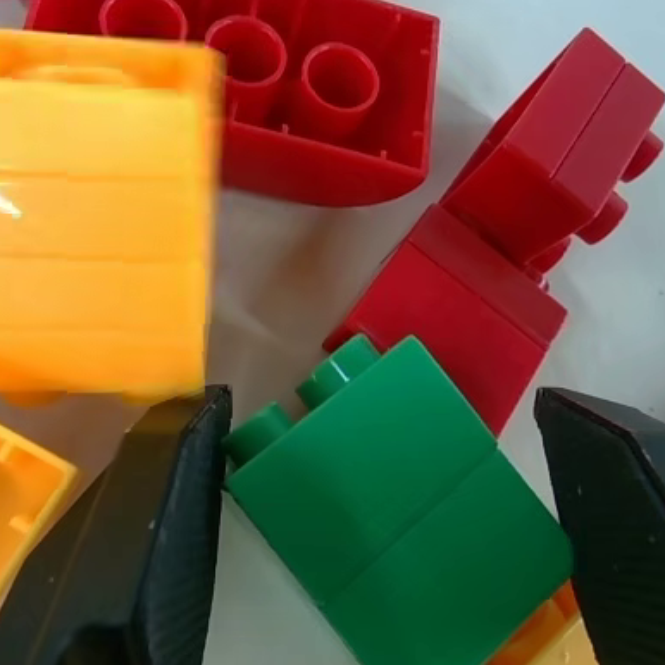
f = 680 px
### Camera-to-green block at pixel <386, 498> range? Roughly is fine.
3 inches

### what depth is the orange block at pixel <57, 154> at
Roughly is fine.
3 inches

### Does the green block at pixel <386, 498> measure wider than 0.78 inches across? True or false?
true

